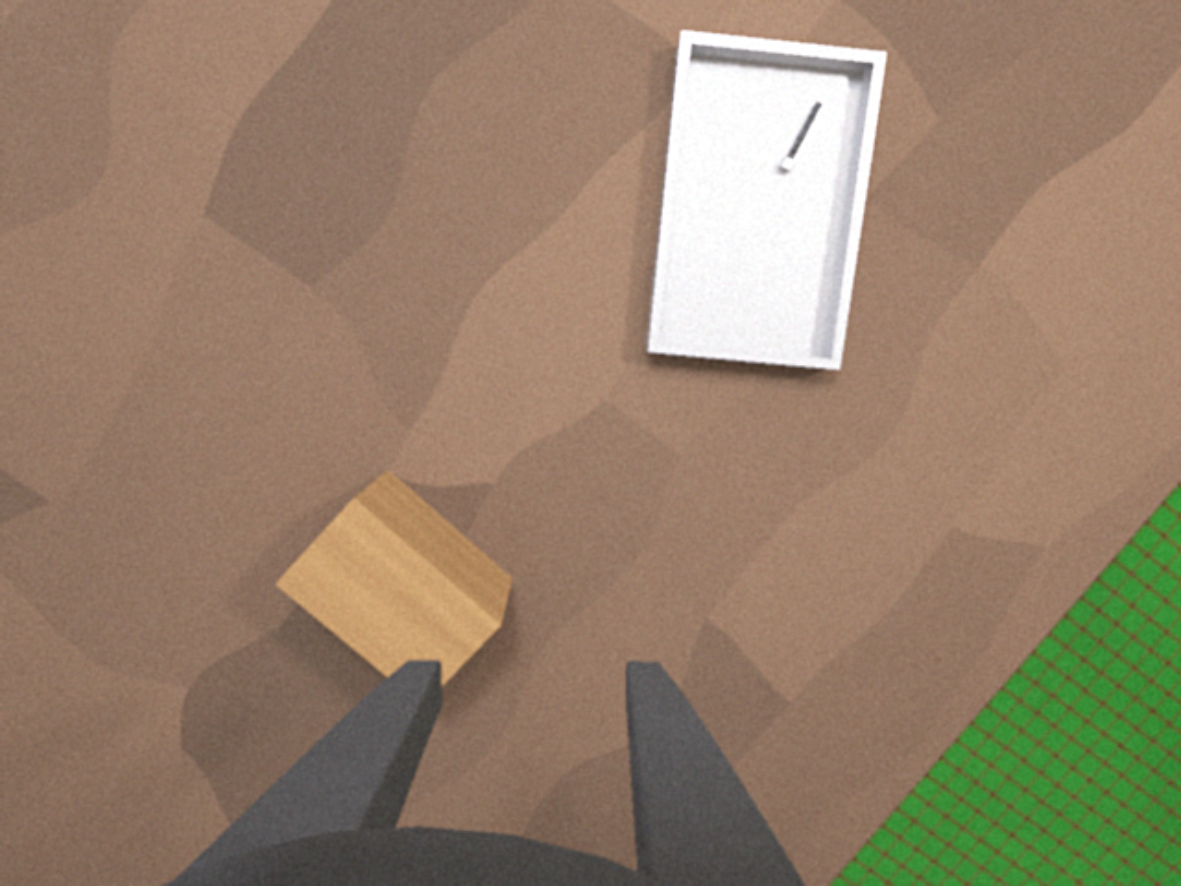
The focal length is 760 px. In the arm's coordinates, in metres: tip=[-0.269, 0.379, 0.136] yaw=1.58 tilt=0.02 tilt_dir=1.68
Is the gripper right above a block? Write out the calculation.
Block: pixel (399, 582)
Spot straight below the gripper: (557, 486)
Gap right in the image ≈ -0.046 m
Gap up in the image ≈ -0.020 m
Image right, in the arm's axes = (cos(yaw), sin(yaw)) = (cos(1.58), sin(1.58)) = (-0.009, 1.000)
Image up, in the arm's axes = (-sin(yaw), cos(yaw)) = (-1.000, -0.009)
Move = gap right · image right + gap up · image up = -0.046 · (-0.009, 1.000) + (-0.020) · (-1.000, -0.009) = (0.020, -0.046) m
Goal = tip + move = (-0.269, 0.379) + (0.020, -0.046) = (-0.249, 0.333) m
Distance to move = √(0.020² + (-0.046)²) = 0.050 m
Lined up (within 0.02 m)? 0.050 ≥ 0.02, so no
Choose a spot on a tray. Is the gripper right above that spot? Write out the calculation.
Tray: pixel (753, 218)
Spot straight below the gripper: (557, 486)
Gap right in the image ≈ 0.065 m
Gap up in the image ≈ 0.091 m
Image right, in the arm's axes = (cos(yaw), sin(yaw)) = (cos(1.58), sin(1.58)) = (-0.009, 1.000)
Image up, in the arm's axes = (-sin(yaw), cos(yaw)) = (-1.000, -0.009)
Move = gap right · image right + gap up · image up = 0.065 · (-0.009, 1.000) + 0.091 · (-1.000, -0.009) = (-0.092, 0.064) m
Goal = tip + move = (-0.269, 0.379) + (-0.092, 0.064) = (-0.361, 0.443) m
Distance to move = √((-0.092)² + 0.064²) = 0.112 m
Lined up (within 0.02 m)? 0.112 ≥ 0.02, so no
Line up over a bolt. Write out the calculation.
Bolt: pixel (799, 139)
Spot straight below the gripper: (557, 486)
Gap right in the image ≈ 0.077 m
Gap up in the image ≈ 0.115 m
Image right, in the arm's axes = (cos(yaw), sin(yaw)) = (cos(1.58), sin(1.58)) = (-0.009, 1.000)
Image up, in the arm's axes = (-sin(yaw), cos(yaw)) = (-1.000, -0.009)
Move = gap right · image right + gap up · image up = 0.077 · (-0.009, 1.000) + 0.115 · (-1.000, -0.009) = (-0.116, 0.076) m
Goal = tip + move = (-0.269, 0.379) + (-0.116, 0.076) = (-0.385, 0.455) m
Distance to move = √((-0.116)² + 0.076²) = 0.139 m
Already lined up (within 0.02 m)? 0.139 ≥ 0.02, so no
